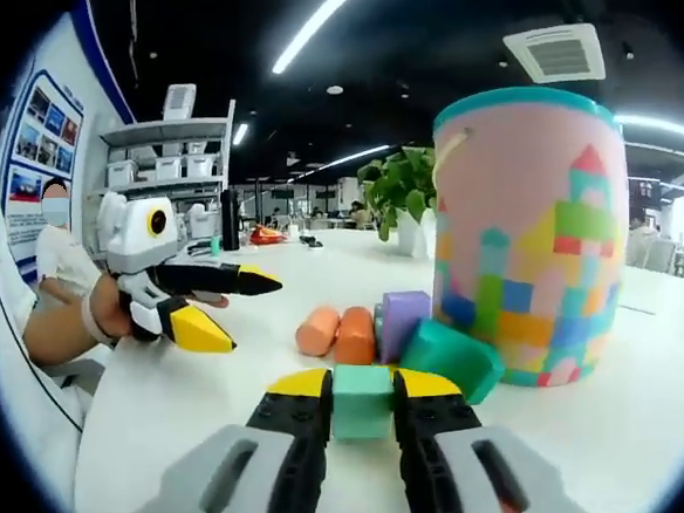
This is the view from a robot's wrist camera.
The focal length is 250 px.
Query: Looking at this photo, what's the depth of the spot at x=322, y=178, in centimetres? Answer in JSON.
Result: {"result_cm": 593.5}
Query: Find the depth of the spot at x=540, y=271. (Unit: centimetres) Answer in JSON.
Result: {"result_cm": 10.9}
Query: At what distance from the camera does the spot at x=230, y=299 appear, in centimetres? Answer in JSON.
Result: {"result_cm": 33.0}
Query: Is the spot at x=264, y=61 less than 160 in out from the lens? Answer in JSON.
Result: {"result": true}
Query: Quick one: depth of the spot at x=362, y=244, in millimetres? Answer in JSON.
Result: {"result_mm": 897}
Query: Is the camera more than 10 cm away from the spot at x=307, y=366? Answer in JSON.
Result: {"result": true}
